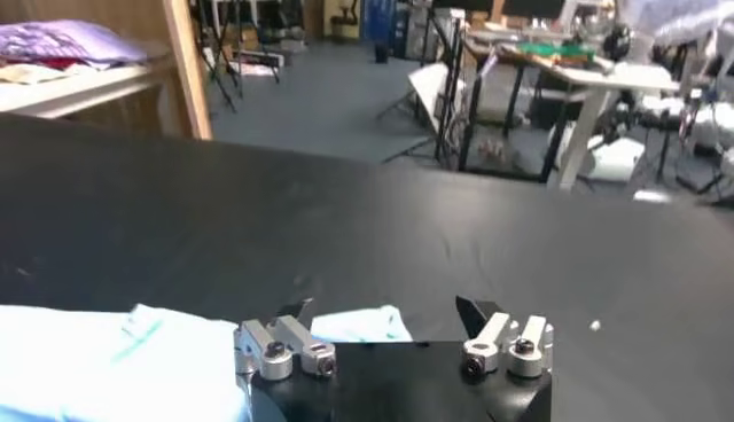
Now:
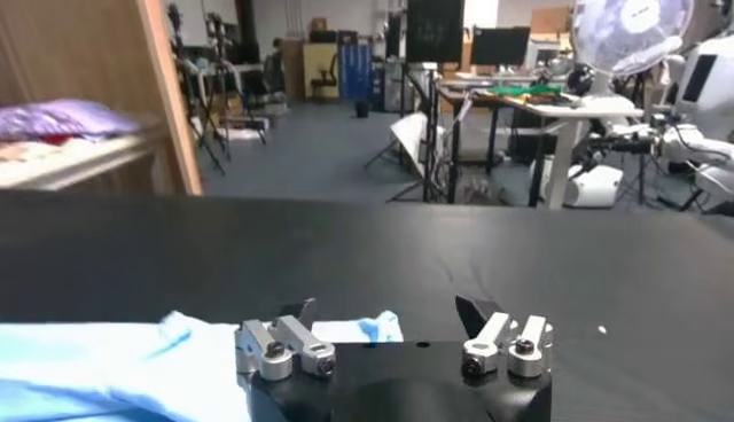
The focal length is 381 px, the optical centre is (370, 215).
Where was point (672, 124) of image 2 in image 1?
[708, 102]
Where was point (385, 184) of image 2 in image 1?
[397, 136]
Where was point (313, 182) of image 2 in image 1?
[324, 128]
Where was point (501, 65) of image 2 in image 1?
[534, 19]
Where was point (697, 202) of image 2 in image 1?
[717, 187]
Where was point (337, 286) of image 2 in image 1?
[333, 252]
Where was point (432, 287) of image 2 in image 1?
[430, 262]
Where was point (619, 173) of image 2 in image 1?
[641, 148]
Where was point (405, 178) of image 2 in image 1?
[418, 132]
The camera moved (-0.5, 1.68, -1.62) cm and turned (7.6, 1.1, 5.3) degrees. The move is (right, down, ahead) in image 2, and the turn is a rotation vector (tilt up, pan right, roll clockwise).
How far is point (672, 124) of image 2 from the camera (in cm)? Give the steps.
Match in image 1: (708, 102)
Lens distortion: small
Without the rotation = (708, 102) rotated by (-7.6, -1.1, -5.3) degrees = (675, 128)
Shift in y = 128 - 124 = 4 px, too small to triangulate
Estimated depth ≈ 121.3 cm
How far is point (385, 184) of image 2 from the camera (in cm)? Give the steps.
Match in image 1: (397, 136)
Lens distortion: small
Without the rotation = (397, 136) rotated by (-7.6, -1.1, -5.3) degrees = (384, 186)
Shift in y = 186 - 184 = 2 px, too small to triangulate
Estimated depth ≈ 301.2 cm
